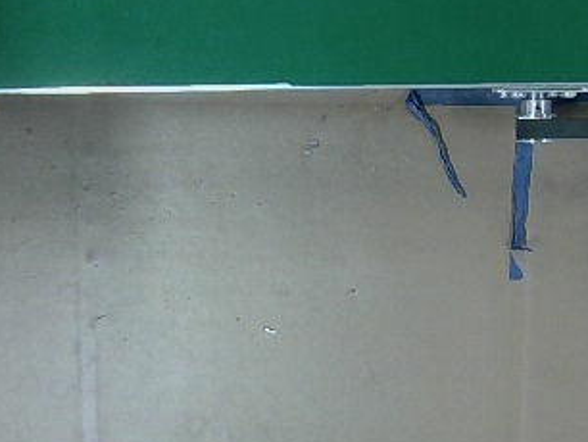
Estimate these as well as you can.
Operator: Quick one: depth of the point at column 508, row 200? A rough figure will do.
Robot: Maybe 19 inches.
Operator: Report the depth value at the point at column 127, row 325. A rough figure will do.
Robot: Somewhere near 21 inches.
Operator: Estimate the distance between the camera and the point at column 262, row 164. A rough figure will do.
Robot: Depth: 20 inches.
Operator: How far back from the lens is the point at column 569, row 187? A rough figure will do.
Robot: Around 19 inches.
Operator: Which is closest to the camera between the point at column 439, row 183 and the point at column 433, row 73?
Robot: The point at column 433, row 73 is closer.
